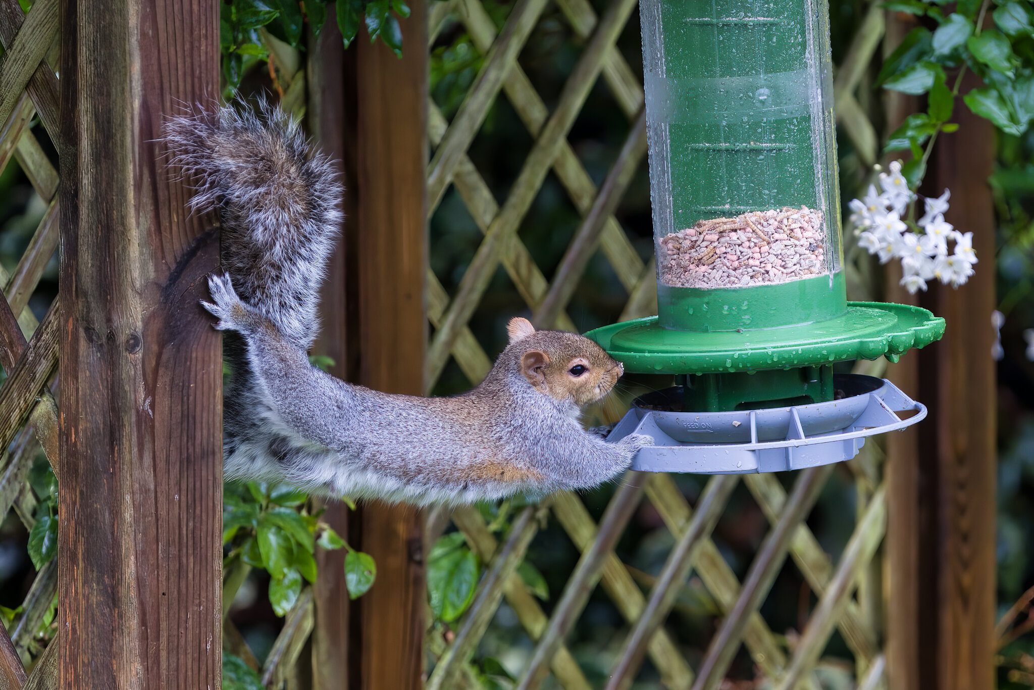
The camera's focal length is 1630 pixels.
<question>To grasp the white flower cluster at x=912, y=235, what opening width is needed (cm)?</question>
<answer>The white flower cluster at x=912, y=235: about 8.8 centimeters.</answer>
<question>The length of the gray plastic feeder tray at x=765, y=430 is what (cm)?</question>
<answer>around 16.7 centimeters</answer>
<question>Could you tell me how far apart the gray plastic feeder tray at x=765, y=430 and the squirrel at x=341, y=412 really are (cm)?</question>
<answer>~24.3 centimeters</answer>
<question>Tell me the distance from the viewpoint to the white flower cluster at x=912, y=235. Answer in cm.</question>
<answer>The camera is 108.0 centimeters from the white flower cluster at x=912, y=235.</answer>
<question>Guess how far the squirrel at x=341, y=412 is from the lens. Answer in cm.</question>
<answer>Roughly 93.6 centimeters.</answer>
